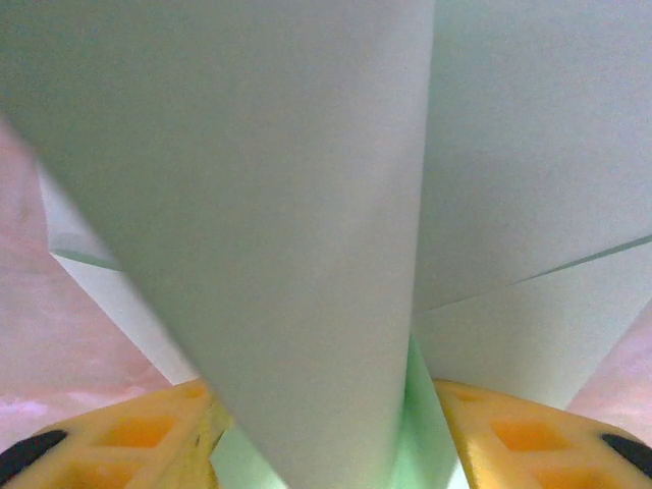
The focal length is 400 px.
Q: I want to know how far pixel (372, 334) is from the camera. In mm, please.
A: 80mm
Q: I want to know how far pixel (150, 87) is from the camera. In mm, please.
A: 68mm
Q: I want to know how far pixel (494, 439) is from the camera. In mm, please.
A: 63mm
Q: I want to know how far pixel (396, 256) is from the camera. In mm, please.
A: 75mm
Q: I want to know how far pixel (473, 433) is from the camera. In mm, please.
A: 65mm
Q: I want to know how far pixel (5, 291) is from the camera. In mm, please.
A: 90mm
